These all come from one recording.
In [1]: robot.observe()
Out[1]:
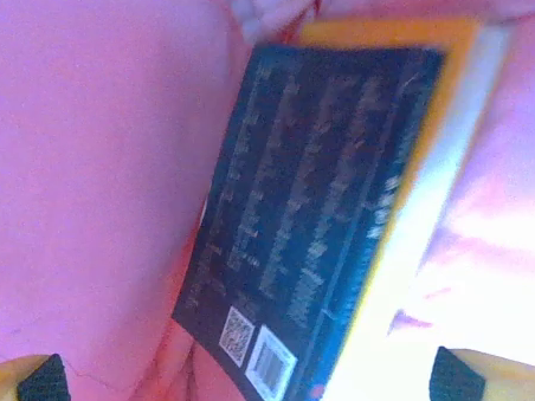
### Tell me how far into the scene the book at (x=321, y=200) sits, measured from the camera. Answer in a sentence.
From the viewpoint of this photo, the book at (x=321, y=200) is 8.8 inches away.

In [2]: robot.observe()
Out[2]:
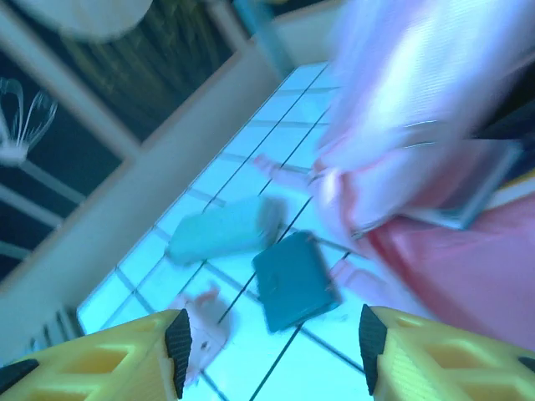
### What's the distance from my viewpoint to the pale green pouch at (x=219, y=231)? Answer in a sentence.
The scene depth at the pale green pouch at (x=219, y=231) is 17.6 inches.

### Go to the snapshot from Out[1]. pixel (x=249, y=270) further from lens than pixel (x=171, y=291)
No.

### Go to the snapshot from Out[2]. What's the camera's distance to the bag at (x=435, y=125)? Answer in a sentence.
Measured from the camera, the bag at (x=435, y=125) is 7.5 inches away.

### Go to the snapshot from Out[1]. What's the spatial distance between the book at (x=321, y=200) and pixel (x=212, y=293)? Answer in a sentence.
Measured in 3D, the distance from the book at (x=321, y=200) to pixel (x=212, y=293) is 3.9 inches.

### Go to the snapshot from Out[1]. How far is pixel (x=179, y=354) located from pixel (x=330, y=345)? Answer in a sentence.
The vector from pixel (x=179, y=354) to pixel (x=330, y=345) has a length of 5.5 inches.

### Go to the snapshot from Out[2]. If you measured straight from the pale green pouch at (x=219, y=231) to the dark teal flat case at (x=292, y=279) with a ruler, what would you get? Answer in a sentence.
The pale green pouch at (x=219, y=231) and the dark teal flat case at (x=292, y=279) are 5.2 inches apart.

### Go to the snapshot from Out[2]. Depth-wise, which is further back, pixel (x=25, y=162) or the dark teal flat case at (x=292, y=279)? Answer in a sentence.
Of the pair pixel (x=25, y=162) and the dark teal flat case at (x=292, y=279), the one farther out is pixel (x=25, y=162).

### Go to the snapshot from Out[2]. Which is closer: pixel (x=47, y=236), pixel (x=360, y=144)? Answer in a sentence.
Between pixel (x=47, y=236) and pixel (x=360, y=144), the one closer to the camera is pixel (x=360, y=144).

